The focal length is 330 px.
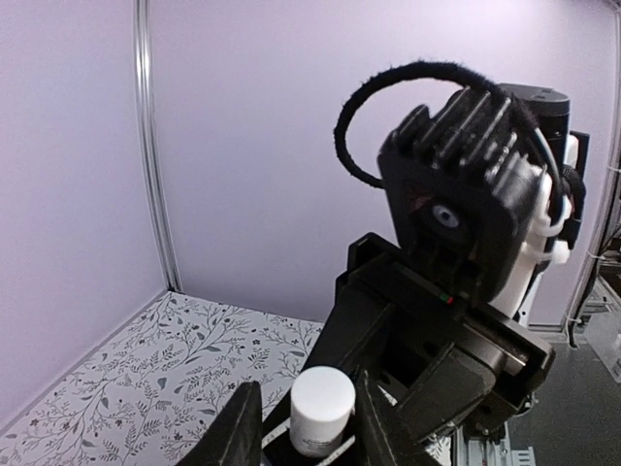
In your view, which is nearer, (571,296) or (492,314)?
(492,314)

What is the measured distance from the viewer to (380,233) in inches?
25.73

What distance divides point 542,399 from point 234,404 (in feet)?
2.036

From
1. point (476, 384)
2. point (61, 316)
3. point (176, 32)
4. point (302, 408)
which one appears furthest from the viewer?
point (176, 32)

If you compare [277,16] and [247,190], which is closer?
[277,16]

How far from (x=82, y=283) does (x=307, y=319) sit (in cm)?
52.5

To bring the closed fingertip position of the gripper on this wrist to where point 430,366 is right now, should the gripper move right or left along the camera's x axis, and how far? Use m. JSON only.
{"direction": "right", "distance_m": 0.040}

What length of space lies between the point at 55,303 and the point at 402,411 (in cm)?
68.6

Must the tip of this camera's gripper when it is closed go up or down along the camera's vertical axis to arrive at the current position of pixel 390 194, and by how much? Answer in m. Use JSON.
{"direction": "up", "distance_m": 0.060}

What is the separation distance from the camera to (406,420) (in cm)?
9.1

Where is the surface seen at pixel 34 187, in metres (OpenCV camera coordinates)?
(-0.503, -0.075, 0.463)

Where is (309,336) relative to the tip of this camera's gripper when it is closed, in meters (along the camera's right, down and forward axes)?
(0.003, 0.171, 0.566)

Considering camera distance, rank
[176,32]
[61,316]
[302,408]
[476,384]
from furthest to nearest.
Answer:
[176,32] > [61,316] > [476,384] > [302,408]

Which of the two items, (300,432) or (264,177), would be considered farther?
(264,177)

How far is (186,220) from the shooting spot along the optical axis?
2.605ft

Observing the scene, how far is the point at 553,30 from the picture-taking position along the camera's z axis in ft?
1.342

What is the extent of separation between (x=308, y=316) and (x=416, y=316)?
69.2cm

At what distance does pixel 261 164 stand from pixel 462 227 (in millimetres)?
642

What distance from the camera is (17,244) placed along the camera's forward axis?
435 mm

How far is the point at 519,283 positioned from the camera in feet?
0.339

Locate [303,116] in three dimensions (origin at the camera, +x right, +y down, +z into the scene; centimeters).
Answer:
(-0.8, -21.8, 61.9)

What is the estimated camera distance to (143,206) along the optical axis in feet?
2.483

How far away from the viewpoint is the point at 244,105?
645 millimetres

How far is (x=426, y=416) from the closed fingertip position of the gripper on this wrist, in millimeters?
39

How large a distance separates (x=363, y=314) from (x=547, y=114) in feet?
0.407

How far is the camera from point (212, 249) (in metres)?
0.797

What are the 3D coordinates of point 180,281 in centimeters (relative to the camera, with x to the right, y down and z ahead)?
(-35.5, 14.7, 87.5)
